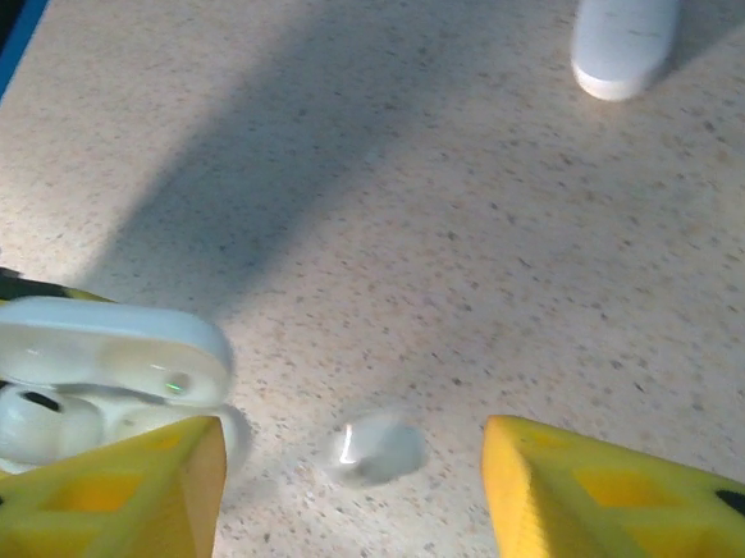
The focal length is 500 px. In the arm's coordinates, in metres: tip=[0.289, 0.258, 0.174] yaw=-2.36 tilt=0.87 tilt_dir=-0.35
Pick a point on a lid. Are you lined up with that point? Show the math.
Lid: at (165, 353)
Where the gripper would land if lowered straight down: (508, 424)
Error right in the image ≈ -0.035 m
Error up in the image ≈ 0.017 m
Image right, in the arm's axes = (cos(yaw), sin(yaw)) = (cos(-2.36), sin(-2.36)) = (-0.710, -0.704)
Image up, in the arm's axes = (-sin(yaw), cos(yaw)) = (0.704, -0.710)
Move = error right * image right + error up * image up = -0.035 * (-0.710, -0.704) + 0.017 * (0.704, -0.710) = (0.037, 0.013) m
New position = tip + move = (0.289, 0.258) + (0.037, 0.013) = (0.326, 0.271) m
Distance to move = sqrt(0.037^2 + 0.013^2) = 0.039 m
Lined up (within 0.02 m)? 0.039 >= 0.02, so no
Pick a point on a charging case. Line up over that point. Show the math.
Charging case: at (100, 373)
Where the gripper would land if lowered straight down: (508, 424)
Error right in the image ≈ -0.052 m
Error up in the image ≈ 0.014 m
Image right, in the arm's axes = (cos(yaw), sin(yaw)) = (cos(-2.36), sin(-2.36)) = (-0.710, -0.704)
Image up, in the arm's axes = (-sin(yaw), cos(yaw)) = (0.704, -0.710)
Move = error right * image right + error up * image up = -0.052 * (-0.710, -0.704) + 0.014 * (0.704, -0.710) = (0.047, 0.027) m
New position = tip + move = (0.289, 0.258) + (0.047, 0.027) = (0.336, 0.285) m
Distance to move = sqrt(0.047^2 + 0.027^2) = 0.054 m
Lined up to begin with (within 0.02 m)? 0.054 >= 0.02, so no
